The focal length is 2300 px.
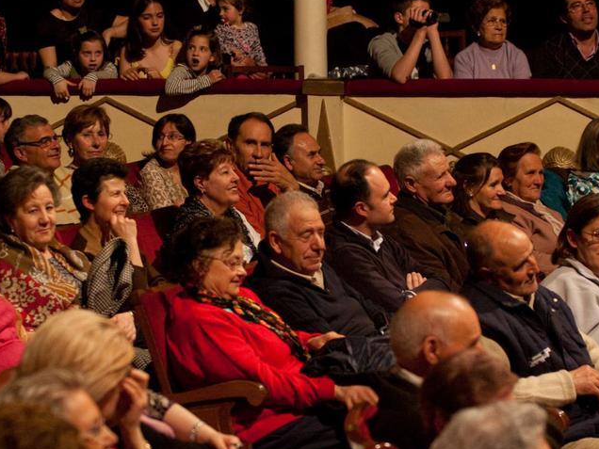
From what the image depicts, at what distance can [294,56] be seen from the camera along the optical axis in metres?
13.9

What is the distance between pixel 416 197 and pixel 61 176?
1.56 m

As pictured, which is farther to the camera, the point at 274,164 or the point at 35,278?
the point at 274,164

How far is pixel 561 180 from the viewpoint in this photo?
36.5 ft

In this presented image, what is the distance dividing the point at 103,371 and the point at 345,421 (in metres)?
1.80

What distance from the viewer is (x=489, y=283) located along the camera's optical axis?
7.45 m

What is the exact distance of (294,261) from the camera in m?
7.61

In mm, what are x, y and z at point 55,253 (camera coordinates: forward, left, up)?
(7722, 819, -98)

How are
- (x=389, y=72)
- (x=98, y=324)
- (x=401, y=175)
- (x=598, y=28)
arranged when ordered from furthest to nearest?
(x=598, y=28)
(x=389, y=72)
(x=401, y=175)
(x=98, y=324)

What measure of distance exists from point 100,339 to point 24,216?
108 inches

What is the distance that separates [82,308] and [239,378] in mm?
1077

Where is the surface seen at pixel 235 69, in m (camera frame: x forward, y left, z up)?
(12.28, 0.34, 0.83)

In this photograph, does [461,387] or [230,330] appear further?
[230,330]

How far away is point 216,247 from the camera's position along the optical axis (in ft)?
22.4

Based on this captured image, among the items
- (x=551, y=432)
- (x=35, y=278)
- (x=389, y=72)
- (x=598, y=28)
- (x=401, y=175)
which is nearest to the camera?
(x=551, y=432)

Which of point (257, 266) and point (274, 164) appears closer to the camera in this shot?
point (257, 266)

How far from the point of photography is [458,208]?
32.5ft

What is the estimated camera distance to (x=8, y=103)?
1148cm

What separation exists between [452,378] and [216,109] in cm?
725

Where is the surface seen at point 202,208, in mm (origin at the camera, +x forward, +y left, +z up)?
(8639, 365, 60)

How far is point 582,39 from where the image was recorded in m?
12.5

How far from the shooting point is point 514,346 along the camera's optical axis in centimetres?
725

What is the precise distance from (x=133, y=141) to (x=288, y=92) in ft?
2.82
